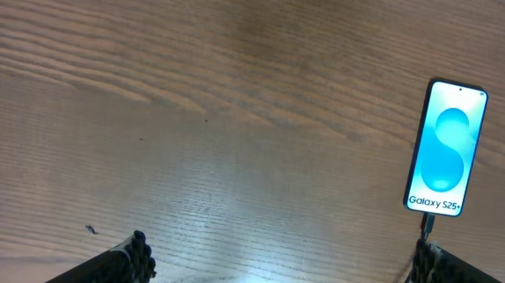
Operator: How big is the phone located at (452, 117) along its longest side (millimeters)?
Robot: 158 millimeters
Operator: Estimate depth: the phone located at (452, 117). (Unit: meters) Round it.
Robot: 0.34 meters
